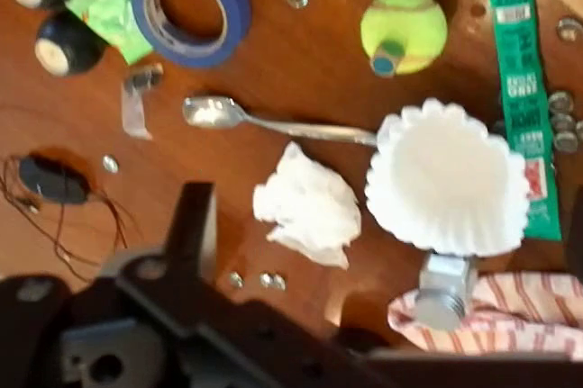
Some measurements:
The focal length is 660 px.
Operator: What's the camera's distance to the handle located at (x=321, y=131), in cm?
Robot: 63.6 centimetres
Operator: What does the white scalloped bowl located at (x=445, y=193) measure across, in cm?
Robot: 12.8 centimetres
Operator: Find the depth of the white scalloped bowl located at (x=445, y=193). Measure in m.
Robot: 0.617 metres
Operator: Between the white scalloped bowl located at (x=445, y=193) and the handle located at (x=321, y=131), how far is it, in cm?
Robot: 12.9 centimetres
